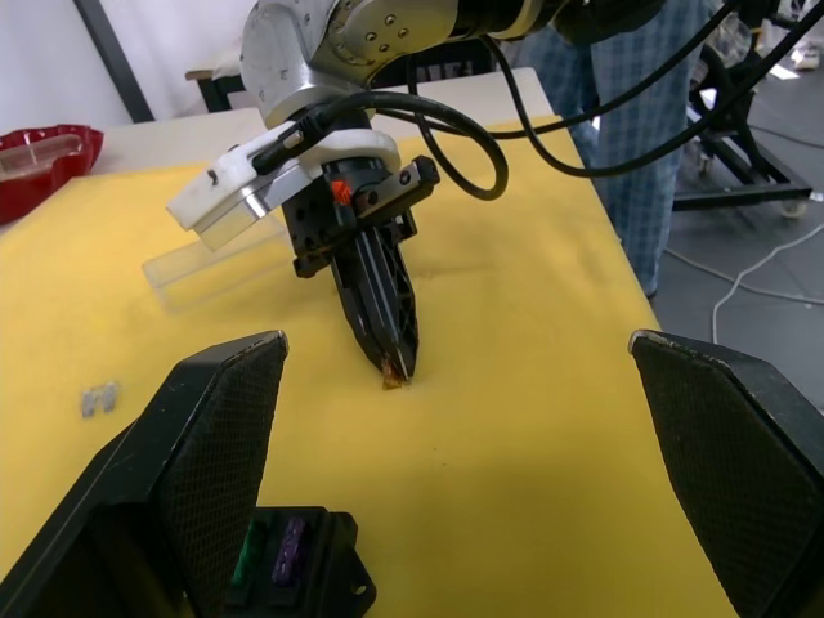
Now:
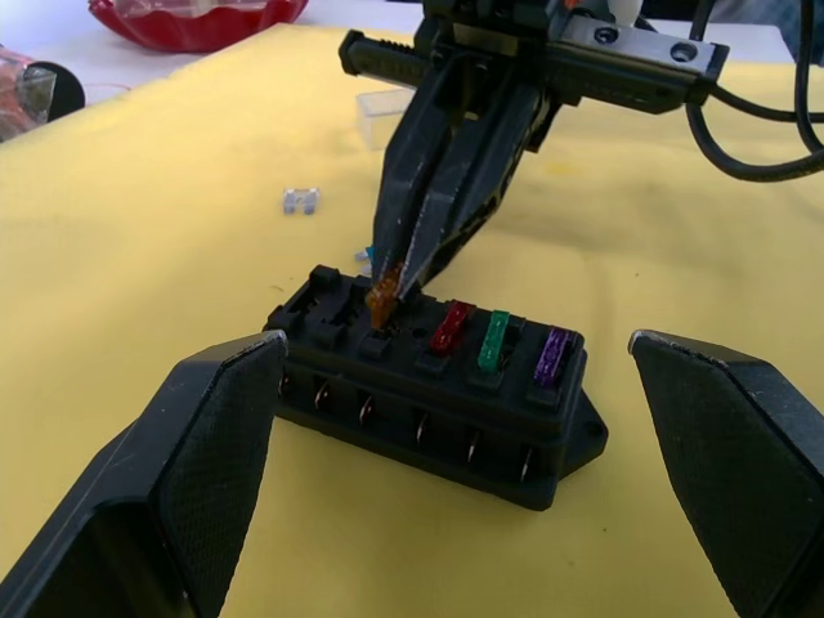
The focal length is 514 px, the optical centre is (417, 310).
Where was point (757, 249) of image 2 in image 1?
[507, 328]
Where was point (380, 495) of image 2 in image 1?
out of view
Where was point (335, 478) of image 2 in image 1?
out of view
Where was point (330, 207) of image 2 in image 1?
[129, 397]
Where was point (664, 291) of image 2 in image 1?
[431, 401]
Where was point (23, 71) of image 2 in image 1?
out of view
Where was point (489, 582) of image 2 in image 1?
out of view
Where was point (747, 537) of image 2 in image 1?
on the gripper
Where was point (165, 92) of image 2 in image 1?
out of view
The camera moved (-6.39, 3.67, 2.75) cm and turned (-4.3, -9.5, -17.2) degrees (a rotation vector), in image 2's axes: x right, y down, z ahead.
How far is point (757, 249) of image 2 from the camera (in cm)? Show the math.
Match in image 1: (507, 328)
Lens distortion: small
With the camera's turn undone = (507, 328) rotated by (4.3, 9.5, 17.2) degrees = (593, 330)
Shift in x = 593 - 757 = -164 px
Pixels from centre = 593 - 417 = 176 px
Depth = (focal length * move right - pixels from centre * move ahead) / shift = (514 * (-6.39) - 176 * 2.75) / (-164) = (-3284.46 - 484) / (-164) = -3768.46 / (-164) = 23.0 cm
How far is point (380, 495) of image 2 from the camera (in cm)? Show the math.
Match in image 1: out of view, so can't triangulate
Depth: about 13.9 cm
